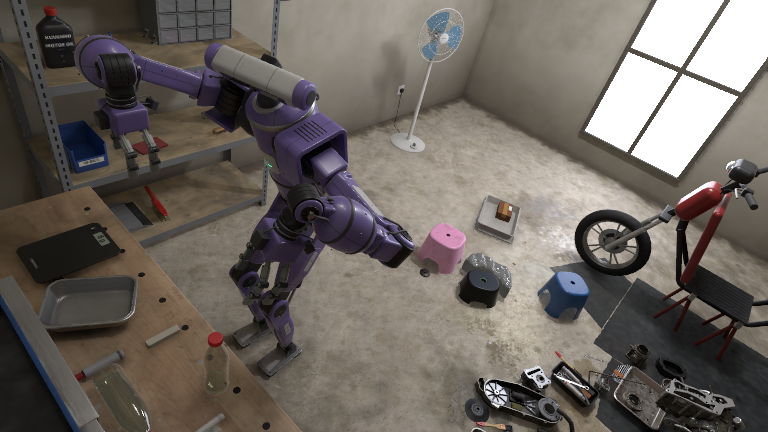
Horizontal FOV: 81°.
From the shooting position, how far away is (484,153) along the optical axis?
4313 mm

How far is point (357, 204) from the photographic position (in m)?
1.041

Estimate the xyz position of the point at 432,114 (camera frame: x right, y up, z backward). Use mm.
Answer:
(509, 1066, -4738)

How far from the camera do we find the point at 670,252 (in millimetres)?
3680

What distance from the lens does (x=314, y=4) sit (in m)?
2.990

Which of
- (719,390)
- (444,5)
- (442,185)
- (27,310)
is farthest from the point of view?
(444,5)

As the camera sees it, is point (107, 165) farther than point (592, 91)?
No

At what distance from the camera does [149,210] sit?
263.0 centimetres

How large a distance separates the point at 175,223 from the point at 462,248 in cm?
174.1

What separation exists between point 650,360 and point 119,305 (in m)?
2.820

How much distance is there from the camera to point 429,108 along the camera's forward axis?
4839 millimetres

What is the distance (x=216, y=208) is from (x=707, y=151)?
402.3 centimetres

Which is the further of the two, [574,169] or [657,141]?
[574,169]

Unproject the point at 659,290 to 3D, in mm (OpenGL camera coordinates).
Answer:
(1990, -538, -3259)

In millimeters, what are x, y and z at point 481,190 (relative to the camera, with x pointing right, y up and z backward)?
(818, 214, -3785)

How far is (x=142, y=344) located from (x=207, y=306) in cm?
121.1

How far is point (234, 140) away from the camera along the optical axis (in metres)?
2.543

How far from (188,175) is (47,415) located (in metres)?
2.414

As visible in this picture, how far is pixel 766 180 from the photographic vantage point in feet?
12.157

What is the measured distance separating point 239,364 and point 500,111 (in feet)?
14.763

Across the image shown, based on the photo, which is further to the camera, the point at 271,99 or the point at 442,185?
the point at 442,185

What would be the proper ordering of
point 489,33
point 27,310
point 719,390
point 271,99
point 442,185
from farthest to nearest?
1. point 489,33
2. point 442,185
3. point 719,390
4. point 271,99
5. point 27,310

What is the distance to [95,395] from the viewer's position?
1.043m
